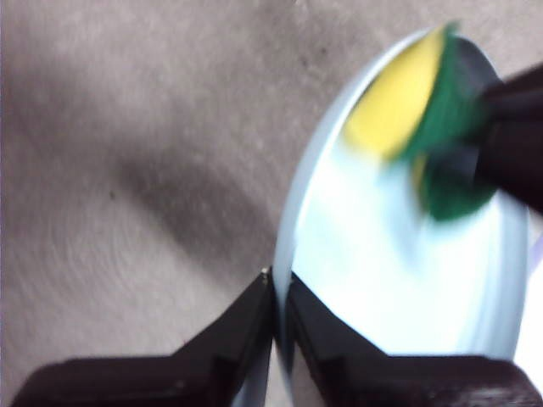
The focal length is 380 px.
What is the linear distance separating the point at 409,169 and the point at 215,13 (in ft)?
0.73

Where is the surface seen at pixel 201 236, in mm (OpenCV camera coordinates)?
(-55, 24, 278)

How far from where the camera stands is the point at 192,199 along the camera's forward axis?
0.916ft

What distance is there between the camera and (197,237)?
277 mm

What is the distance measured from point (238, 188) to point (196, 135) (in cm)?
5.0

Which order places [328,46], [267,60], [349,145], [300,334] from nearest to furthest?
[300,334]
[349,145]
[267,60]
[328,46]

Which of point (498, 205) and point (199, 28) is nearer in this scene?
point (498, 205)

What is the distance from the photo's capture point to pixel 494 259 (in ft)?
0.71

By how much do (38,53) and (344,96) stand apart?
22.6 cm

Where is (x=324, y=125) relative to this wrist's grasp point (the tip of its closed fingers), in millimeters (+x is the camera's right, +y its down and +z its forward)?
(17, -55, 3)

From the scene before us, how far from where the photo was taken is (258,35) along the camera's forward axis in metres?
0.32

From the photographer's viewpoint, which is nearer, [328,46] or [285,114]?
[285,114]

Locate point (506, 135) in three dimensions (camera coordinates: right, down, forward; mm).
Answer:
(97, -29, 164)

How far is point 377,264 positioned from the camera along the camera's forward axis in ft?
0.56

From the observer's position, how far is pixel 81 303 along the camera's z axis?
0.807 feet

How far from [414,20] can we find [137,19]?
0.871 ft

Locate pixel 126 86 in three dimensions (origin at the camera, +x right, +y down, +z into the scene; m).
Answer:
(-0.104, -0.081, 0.267)

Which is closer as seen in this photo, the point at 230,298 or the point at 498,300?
the point at 498,300

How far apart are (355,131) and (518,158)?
0.07 m

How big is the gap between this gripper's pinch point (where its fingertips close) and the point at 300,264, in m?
0.01

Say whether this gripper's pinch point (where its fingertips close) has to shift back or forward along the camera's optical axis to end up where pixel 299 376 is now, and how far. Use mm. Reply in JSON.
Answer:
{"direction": "back", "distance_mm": 39}

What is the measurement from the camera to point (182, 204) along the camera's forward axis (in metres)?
0.28

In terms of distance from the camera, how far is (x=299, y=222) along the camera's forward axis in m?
0.12

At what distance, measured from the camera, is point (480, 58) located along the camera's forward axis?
19.7cm

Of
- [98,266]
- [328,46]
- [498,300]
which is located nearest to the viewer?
[498,300]

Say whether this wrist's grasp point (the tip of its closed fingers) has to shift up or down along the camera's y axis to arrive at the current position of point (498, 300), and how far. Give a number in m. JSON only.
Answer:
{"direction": "down", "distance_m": 0.027}
